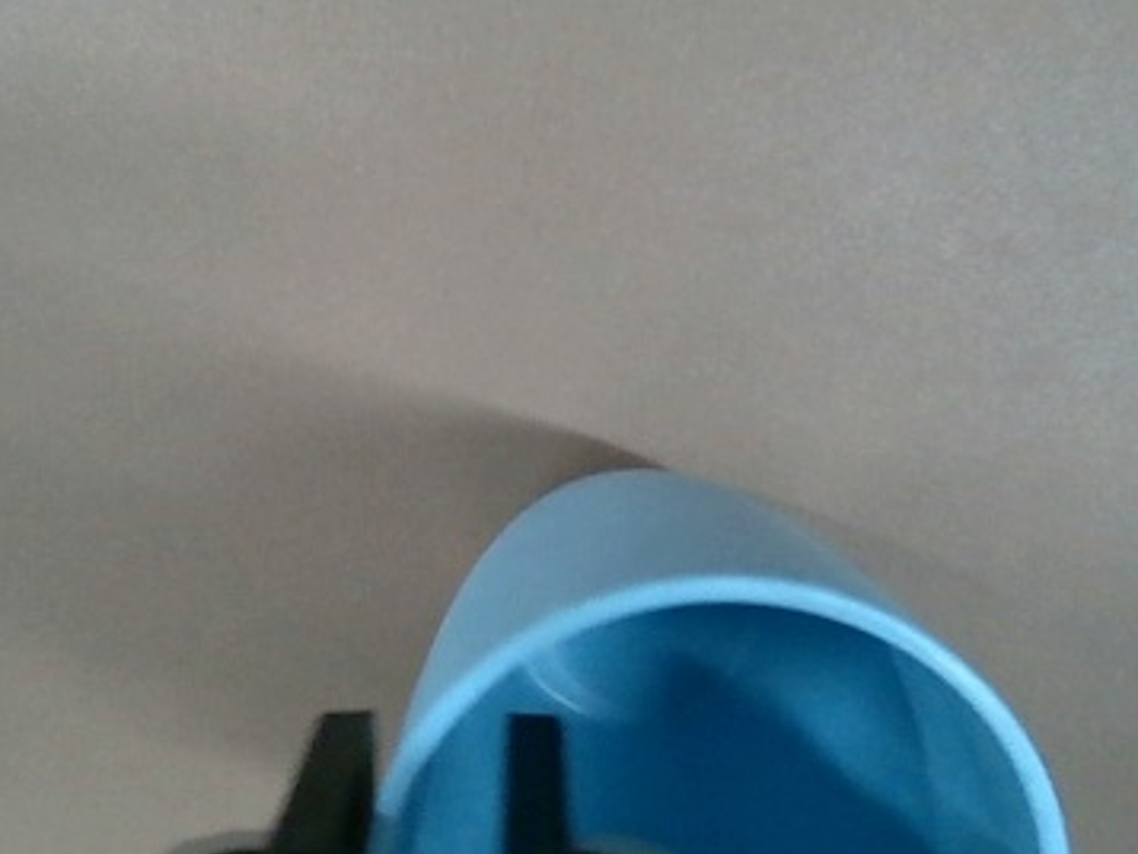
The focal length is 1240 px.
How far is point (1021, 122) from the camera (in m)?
0.22
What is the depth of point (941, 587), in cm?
23.2
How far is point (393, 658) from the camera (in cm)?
23.5
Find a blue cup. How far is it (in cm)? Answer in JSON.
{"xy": [769, 724], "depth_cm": 21.5}
